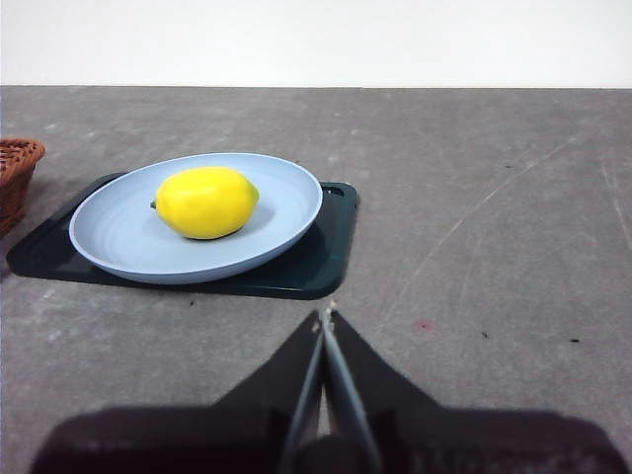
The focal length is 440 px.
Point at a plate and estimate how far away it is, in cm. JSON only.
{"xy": [117, 231], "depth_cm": 36.9}
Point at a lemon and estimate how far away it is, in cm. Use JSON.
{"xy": [207, 201], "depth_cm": 33.1}
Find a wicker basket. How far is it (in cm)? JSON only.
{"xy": [21, 153], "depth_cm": 38.2}
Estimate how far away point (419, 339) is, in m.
0.279
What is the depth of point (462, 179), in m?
0.450
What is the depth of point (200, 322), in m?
0.297
